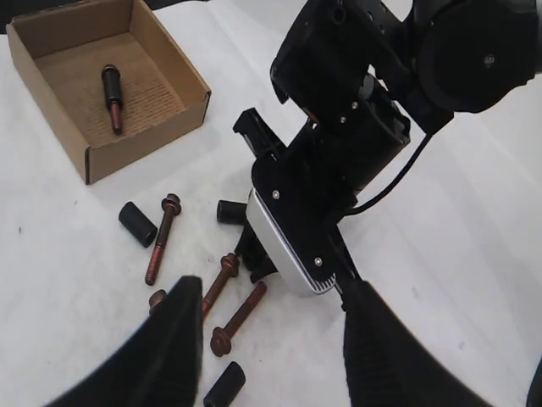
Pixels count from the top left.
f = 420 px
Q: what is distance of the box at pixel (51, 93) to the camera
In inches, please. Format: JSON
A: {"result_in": 13.1}
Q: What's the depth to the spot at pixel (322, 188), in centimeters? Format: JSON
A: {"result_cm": 25.5}
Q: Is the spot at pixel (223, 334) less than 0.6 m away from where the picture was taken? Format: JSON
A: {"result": true}
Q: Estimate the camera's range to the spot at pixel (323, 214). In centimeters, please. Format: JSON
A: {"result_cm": 25.2}
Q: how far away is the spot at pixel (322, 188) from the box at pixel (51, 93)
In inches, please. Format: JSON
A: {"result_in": 9.1}
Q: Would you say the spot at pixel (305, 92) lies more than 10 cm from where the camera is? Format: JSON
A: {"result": true}
